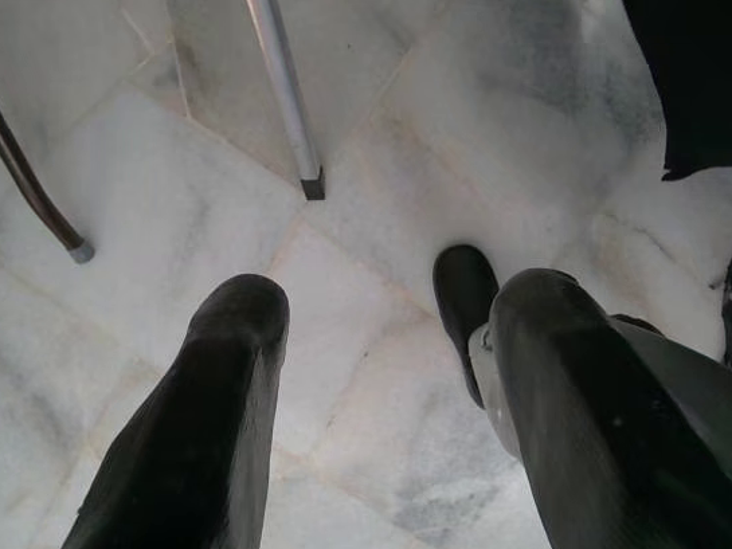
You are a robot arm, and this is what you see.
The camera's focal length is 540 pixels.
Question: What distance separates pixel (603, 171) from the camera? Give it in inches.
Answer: About 23.5 inches.

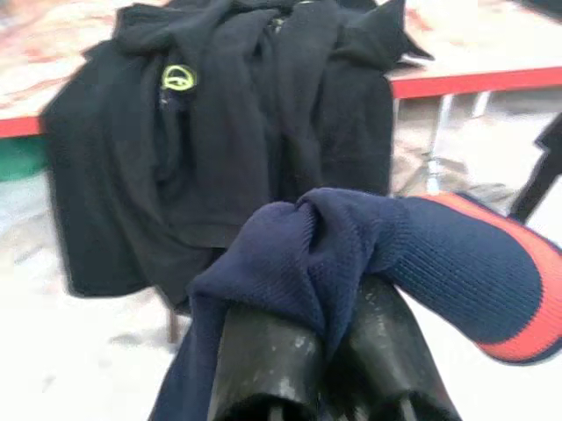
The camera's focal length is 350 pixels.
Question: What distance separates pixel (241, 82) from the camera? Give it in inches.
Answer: About 10.6 inches.

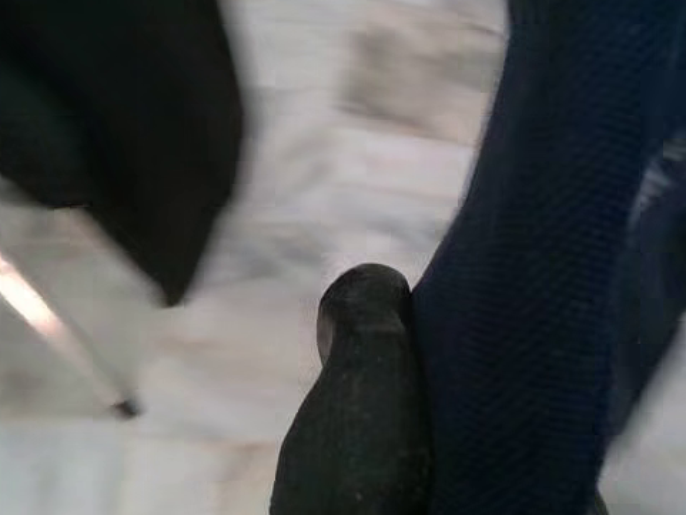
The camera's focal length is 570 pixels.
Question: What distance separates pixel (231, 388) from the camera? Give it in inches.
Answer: About 32.7 inches.

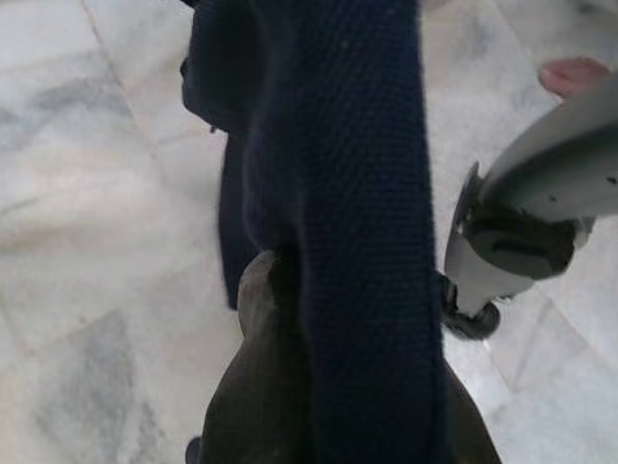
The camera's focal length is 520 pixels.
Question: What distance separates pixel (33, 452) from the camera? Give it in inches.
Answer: About 25.3 inches.

